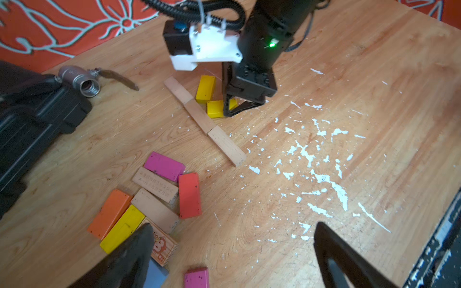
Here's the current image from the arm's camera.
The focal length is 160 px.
Q: Tell me whether the jaws would still fall short of the red block at column 189, row 187 once pushed 84mm along their axis.
A: yes
Q: Where's the large black case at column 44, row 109 relative to you, gripper frame, all three ways (millimeters)?
A: 302 left, 11 up and 187 forward
Q: In this picture, the orange block at column 117, row 203 is left of the gripper or right?
A: left
Q: The magenta block at column 164, row 166 is on the left or the right of the end effector?
A: left
Q: how far ahead of the gripper tips is the magenta block at column 164, row 166 along its axis
Measure in millimeters.
A: 155
